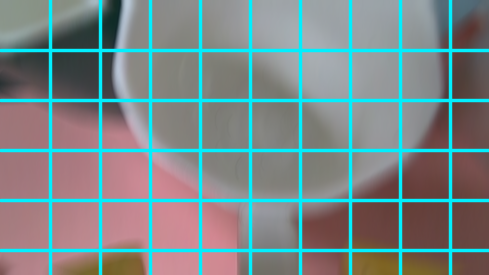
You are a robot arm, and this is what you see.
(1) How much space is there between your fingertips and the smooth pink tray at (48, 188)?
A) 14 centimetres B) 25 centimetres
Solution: A) 14 centimetres
